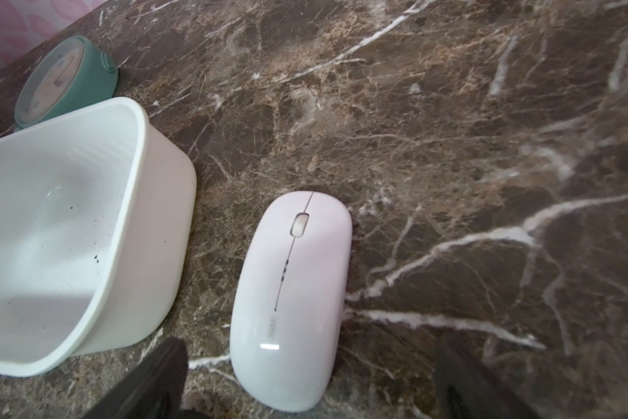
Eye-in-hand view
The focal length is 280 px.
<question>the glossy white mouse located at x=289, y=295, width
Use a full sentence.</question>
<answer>To grasp the glossy white mouse located at x=289, y=295, the gripper must open about 57 millimeters.</answer>
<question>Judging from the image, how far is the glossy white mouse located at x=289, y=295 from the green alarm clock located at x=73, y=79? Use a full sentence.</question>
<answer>As the crow flies, the glossy white mouse located at x=289, y=295 to the green alarm clock located at x=73, y=79 is 345 millimeters.</answer>
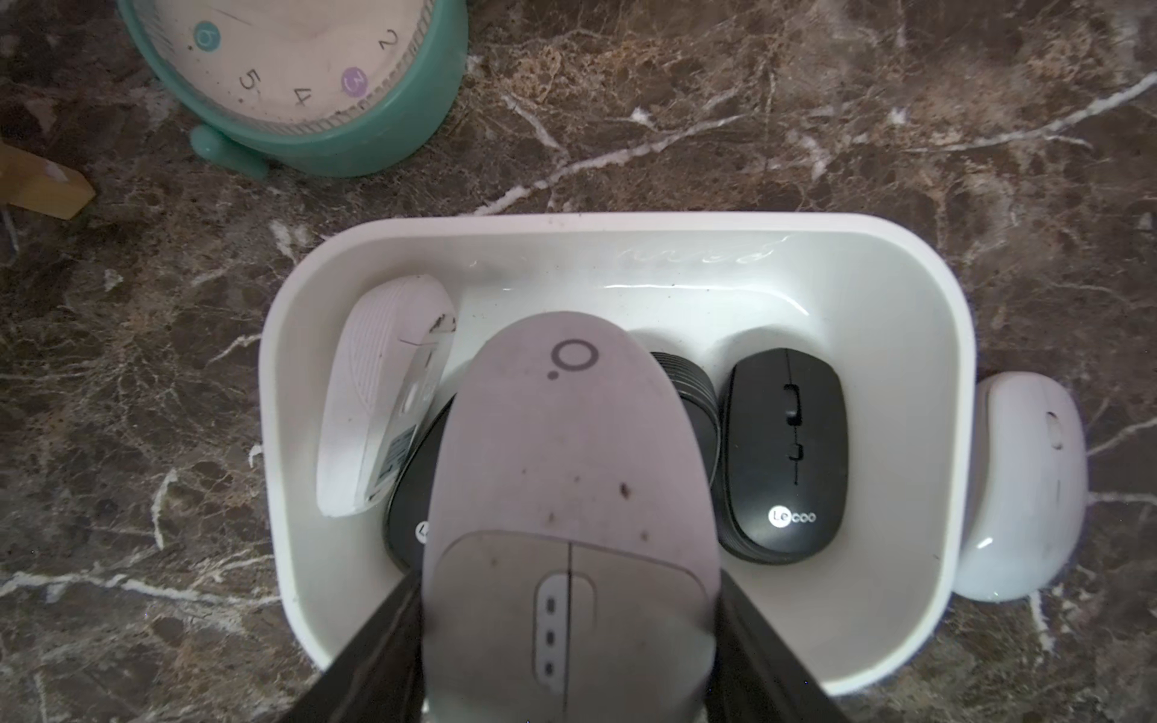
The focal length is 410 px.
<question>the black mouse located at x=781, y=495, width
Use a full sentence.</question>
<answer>To grasp the black mouse located at x=781, y=495, the gripper must open about 56 millimeters.</answer>
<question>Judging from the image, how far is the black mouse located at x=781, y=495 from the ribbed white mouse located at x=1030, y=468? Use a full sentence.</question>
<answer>As the crow flies, the black mouse located at x=781, y=495 to the ribbed white mouse located at x=1030, y=468 is 119 millimeters.</answer>
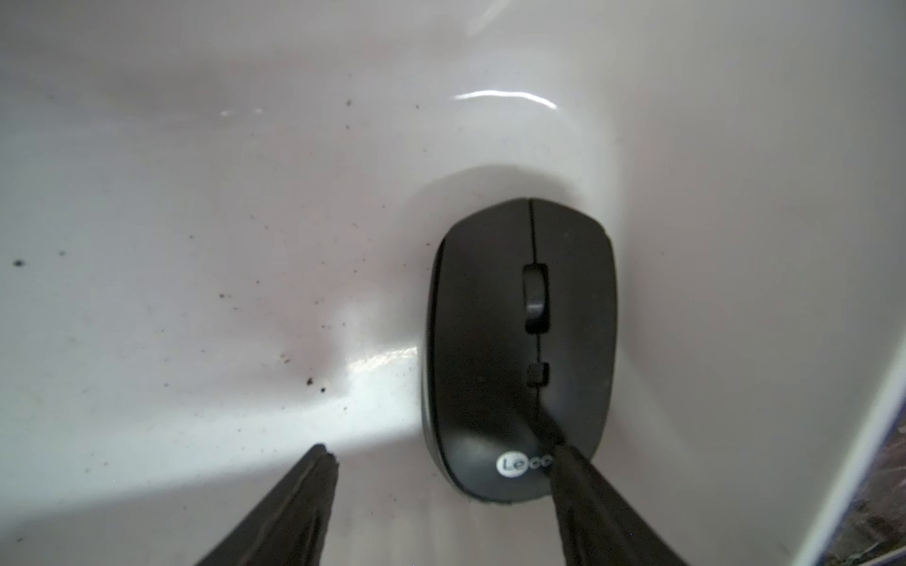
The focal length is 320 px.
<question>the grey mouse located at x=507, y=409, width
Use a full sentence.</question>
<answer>To grasp the grey mouse located at x=507, y=409, the gripper must open about 53 millimeters.</answer>
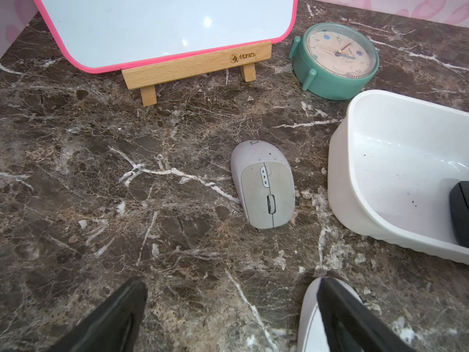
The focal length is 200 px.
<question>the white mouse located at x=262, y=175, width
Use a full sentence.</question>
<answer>To grasp the white mouse located at x=262, y=175, the gripper must open about 63 millimeters.</answer>
